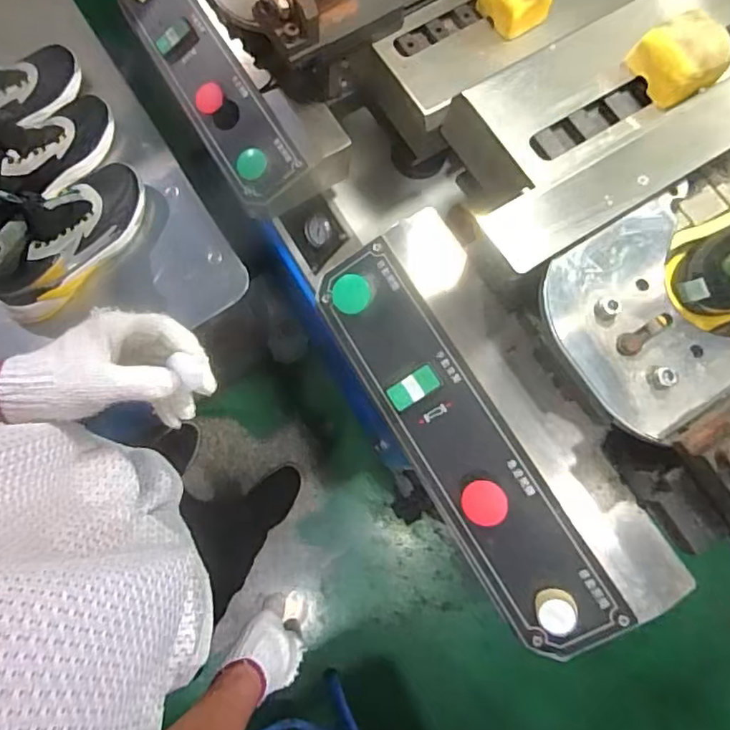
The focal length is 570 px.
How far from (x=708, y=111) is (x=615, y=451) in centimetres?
31.1

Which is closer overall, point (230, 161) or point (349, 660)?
point (230, 161)

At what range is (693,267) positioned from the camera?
0.50 m

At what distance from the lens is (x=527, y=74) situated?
0.52 metres

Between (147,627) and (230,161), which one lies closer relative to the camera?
(147,627)

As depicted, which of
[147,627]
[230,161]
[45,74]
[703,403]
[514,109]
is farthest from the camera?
[45,74]

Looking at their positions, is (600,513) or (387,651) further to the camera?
(387,651)

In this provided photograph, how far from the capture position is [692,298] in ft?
1.57

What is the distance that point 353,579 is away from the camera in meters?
1.39

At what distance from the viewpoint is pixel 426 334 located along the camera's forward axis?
570mm

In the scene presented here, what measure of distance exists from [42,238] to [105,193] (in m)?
0.12

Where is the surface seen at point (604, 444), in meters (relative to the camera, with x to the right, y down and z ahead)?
(0.217, 0.068, 0.555)

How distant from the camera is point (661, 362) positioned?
0.47 meters

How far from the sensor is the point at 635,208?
0.48 m

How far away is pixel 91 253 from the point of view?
0.75 m

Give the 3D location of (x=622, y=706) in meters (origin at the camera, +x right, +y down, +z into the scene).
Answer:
(0.532, 0.702, 1.344)

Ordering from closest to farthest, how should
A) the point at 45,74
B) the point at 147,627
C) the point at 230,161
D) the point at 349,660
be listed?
the point at 147,627 → the point at 230,161 → the point at 45,74 → the point at 349,660

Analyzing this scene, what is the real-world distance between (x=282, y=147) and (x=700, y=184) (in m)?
0.45

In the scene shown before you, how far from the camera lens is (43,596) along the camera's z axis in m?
0.30

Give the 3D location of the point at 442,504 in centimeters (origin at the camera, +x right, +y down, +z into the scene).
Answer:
(7.2, 12.9, 57.7)

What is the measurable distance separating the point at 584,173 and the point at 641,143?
61mm

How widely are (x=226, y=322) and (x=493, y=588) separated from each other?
2.658ft

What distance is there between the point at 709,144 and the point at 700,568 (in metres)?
1.18
